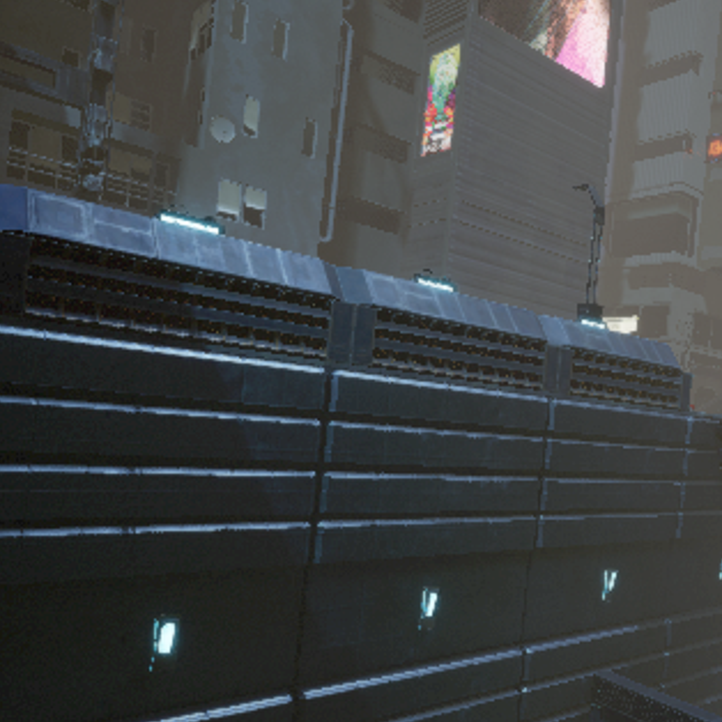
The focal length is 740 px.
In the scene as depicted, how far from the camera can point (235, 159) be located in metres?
26.5

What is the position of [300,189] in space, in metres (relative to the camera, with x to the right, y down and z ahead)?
(-1.95, -6.11, 27.76)

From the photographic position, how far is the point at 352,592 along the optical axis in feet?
47.1

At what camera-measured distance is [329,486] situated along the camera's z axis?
1382cm

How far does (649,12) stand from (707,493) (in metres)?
49.4

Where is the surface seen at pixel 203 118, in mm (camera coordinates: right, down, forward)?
(-4948, -7961, 26208)

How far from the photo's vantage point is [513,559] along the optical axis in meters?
16.7

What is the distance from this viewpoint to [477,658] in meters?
15.9

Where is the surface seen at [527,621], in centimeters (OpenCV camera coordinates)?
(406, 631, 1697)

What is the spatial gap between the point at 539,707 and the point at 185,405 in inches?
445

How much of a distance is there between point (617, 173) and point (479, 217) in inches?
1286

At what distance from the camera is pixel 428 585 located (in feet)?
50.3

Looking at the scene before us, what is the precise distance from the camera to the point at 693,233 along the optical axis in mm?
53599

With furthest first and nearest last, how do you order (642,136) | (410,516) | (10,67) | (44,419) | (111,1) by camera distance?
(642,136)
(10,67)
(111,1)
(410,516)
(44,419)

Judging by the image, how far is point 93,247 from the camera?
12.2 m

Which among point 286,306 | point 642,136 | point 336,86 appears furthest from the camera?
point 642,136

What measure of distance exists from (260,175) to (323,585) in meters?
17.0

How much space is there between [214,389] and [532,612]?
379 inches

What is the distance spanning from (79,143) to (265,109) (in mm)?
6986

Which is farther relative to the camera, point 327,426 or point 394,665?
point 394,665

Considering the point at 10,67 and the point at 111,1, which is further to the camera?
the point at 10,67

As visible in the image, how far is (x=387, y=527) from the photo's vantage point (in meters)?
14.5

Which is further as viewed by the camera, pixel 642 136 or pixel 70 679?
pixel 642 136
